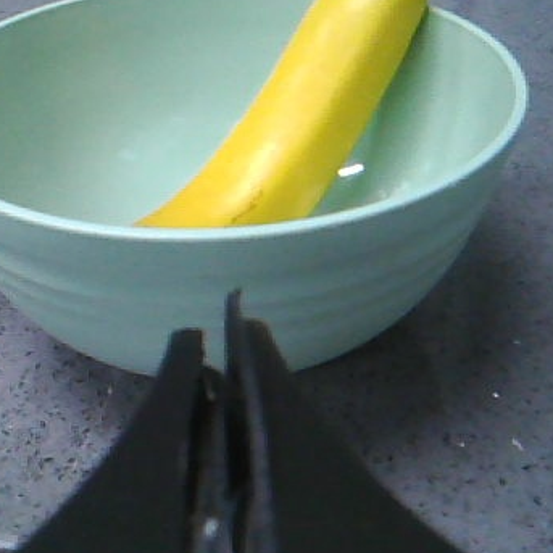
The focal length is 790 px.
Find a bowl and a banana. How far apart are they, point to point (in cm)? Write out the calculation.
Bowl: at (70, 116), depth ≈ 33.8 cm
Banana: at (278, 163), depth ≈ 28.6 cm
Difference across the image ≈ 8.6 cm
Depth difference = 33.8 - 28.6 = 5.2 cm
Total distance = √(difference across the image² + depth difference²) = √(8.6² + 5.2²) = 10.0 cm
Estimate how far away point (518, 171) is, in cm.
38.4
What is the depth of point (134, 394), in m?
0.273
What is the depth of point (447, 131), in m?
0.297
